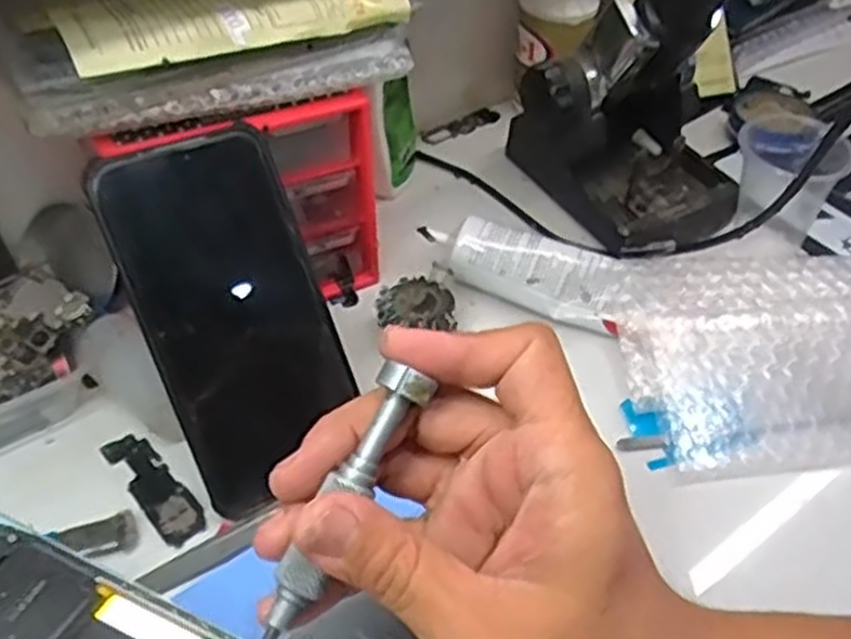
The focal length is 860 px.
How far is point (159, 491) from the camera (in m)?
0.39
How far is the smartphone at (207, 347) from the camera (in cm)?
38.3
